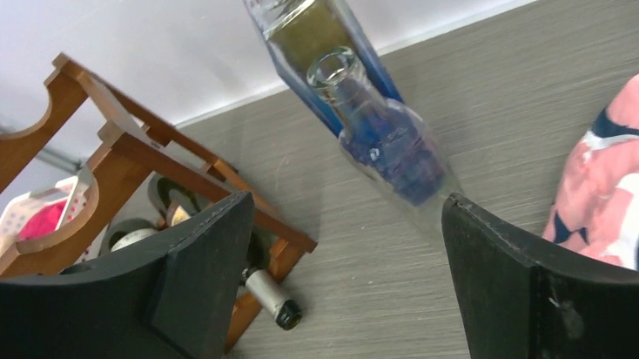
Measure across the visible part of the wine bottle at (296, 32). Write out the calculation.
Actual span ≈ 5.5 cm
Opposite edges: (268, 49), (346, 3)
Span in pixels = √((346 − 268)² + (49 − 3)²) = 91 px
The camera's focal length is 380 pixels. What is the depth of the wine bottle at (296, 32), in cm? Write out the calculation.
Depth = focal length × actual span ÷ span in pixels = 380 × 5.5 ÷ 91 = 23.0 cm
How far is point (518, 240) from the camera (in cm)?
9.4
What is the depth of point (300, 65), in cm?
23.7
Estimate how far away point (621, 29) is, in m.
0.420
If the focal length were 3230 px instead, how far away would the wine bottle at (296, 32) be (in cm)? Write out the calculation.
Depth = focal length × actual span ÷ span in pixels = 3230 × 5.5 ÷ 91 = 195.2 cm
